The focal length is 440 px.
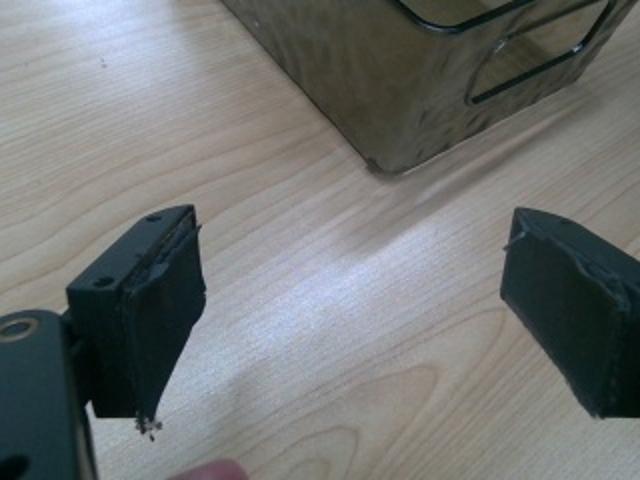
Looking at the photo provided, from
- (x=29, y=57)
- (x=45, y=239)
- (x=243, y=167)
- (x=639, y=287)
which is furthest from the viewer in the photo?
(x=29, y=57)

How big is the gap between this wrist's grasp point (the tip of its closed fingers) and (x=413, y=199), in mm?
94

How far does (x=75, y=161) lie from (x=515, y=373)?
198 mm

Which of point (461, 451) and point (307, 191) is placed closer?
point (461, 451)

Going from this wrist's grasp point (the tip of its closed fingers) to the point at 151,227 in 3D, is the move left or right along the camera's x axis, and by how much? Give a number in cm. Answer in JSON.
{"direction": "left", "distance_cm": 4.3}

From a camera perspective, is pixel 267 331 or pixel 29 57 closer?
pixel 267 331

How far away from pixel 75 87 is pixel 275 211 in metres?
0.12

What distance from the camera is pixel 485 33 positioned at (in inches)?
5.61

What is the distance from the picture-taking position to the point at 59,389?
59mm

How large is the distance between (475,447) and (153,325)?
117mm

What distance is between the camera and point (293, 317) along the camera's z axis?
162 millimetres

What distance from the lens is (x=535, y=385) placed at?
15.7 centimetres

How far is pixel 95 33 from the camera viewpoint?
229mm

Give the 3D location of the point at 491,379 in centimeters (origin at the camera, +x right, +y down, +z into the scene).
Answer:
(6.2, 5.1, 15.7)

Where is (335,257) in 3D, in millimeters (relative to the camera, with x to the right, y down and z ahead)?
(6, 7, 176)

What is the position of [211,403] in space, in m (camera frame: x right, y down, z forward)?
(-0.036, 0.054, 0.144)

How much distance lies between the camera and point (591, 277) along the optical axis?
7.7cm

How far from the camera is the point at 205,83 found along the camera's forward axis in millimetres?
218

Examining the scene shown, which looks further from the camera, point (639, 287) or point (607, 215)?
point (607, 215)

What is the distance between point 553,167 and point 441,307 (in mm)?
101

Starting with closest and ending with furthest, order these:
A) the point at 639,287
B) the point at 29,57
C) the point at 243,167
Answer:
the point at 639,287, the point at 243,167, the point at 29,57

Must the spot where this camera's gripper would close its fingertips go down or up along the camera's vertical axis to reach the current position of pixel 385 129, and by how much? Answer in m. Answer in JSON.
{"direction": "up", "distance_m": 0.040}

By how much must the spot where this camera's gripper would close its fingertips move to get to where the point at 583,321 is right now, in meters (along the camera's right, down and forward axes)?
(0.043, 0.020, -0.027)

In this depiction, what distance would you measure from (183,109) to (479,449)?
0.19 meters

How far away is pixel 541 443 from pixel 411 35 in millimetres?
143

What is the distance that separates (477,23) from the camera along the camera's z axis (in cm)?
13.7

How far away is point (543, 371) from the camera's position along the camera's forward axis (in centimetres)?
16.0
